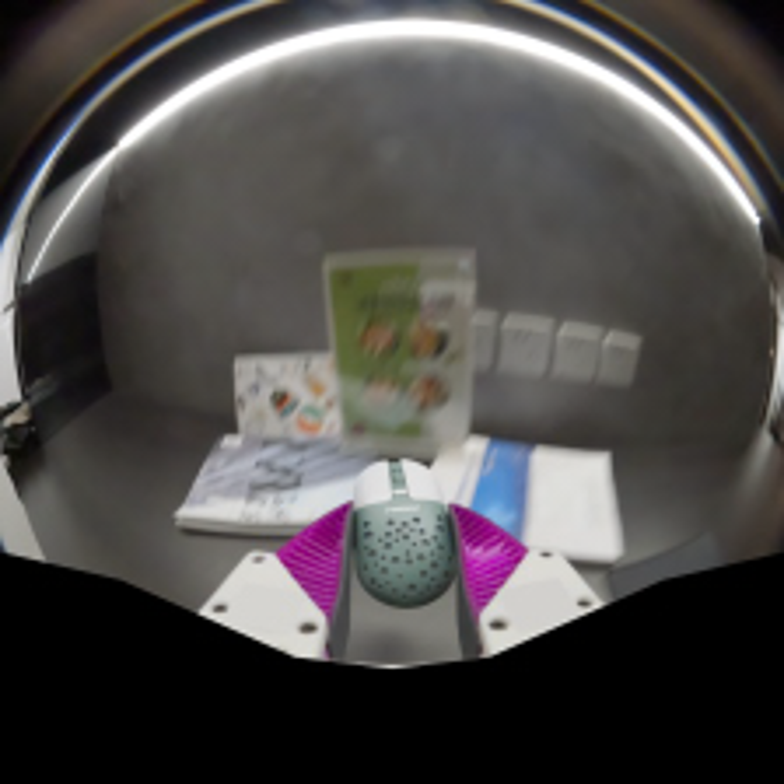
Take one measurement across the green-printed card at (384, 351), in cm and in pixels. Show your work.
True size ≈ 20.4 cm
Edges: (334, 351), (470, 351)
Size in pixels = 470 - 334 = 136 px
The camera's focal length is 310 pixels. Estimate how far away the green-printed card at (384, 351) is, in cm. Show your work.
Depth = focal length · true size / size in pixels = 310 · 20.4 / 136 = 46.5 cm
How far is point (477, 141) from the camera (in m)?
0.363
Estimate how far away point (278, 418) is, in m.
0.542
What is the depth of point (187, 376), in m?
0.613
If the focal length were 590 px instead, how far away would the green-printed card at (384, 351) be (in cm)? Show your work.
Depth = focal length · true size / size in pixels = 590 · 20.4 / 136 = 88.5 cm
